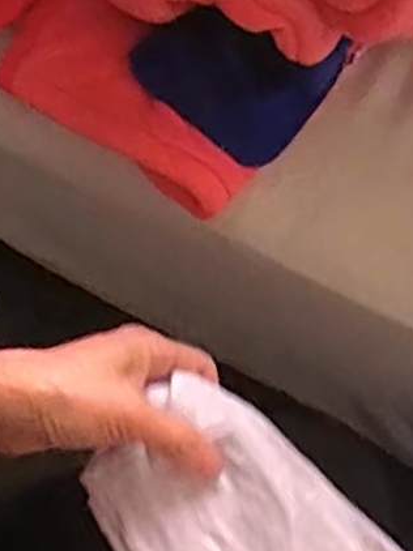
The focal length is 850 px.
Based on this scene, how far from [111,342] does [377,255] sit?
0.609ft

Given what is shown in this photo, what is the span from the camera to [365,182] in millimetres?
538

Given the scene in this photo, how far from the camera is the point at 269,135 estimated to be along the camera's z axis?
1.678ft

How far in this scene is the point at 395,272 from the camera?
0.529m

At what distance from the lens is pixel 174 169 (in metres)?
0.506

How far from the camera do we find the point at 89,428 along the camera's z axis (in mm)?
410

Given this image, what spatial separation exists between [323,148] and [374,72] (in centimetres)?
7.6

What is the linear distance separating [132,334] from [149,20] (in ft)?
0.619

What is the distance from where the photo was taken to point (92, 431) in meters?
0.411

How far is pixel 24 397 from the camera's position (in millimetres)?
397

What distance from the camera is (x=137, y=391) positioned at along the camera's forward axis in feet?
1.432

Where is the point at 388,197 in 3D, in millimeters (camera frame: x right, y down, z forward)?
(114, -49, 537)

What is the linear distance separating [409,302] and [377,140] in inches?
4.16

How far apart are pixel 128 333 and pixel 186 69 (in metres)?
0.164

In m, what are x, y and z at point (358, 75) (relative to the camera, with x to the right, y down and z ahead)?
(0.102, -0.135, 0.566)

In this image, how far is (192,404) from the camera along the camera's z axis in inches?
17.50

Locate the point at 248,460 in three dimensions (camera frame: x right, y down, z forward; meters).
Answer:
(0.021, 0.091, 0.440)

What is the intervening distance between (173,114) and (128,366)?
0.514ft
